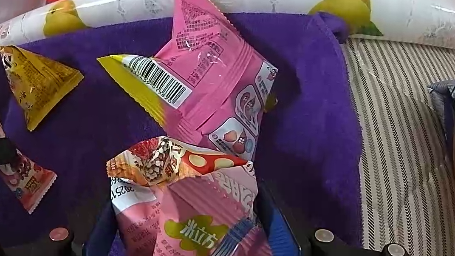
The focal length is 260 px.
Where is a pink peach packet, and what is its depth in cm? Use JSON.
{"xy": [206, 86], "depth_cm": 12.7}
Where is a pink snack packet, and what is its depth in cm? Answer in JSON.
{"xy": [182, 202], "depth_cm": 8.3}
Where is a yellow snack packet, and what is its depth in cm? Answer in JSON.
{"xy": [38, 81], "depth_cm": 20.2}
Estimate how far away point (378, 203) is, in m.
0.128
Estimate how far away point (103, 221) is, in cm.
8.7
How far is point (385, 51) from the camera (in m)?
0.189
